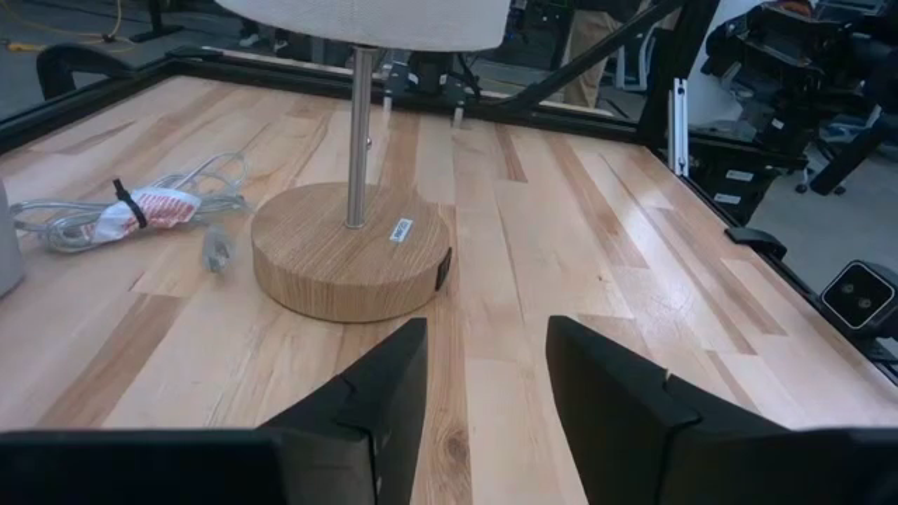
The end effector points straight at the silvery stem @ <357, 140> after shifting 7.3 cm to the left and 2.5 cm up.
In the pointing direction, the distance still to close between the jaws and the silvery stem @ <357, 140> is 20.9 cm.
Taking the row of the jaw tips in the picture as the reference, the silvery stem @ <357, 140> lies above it.
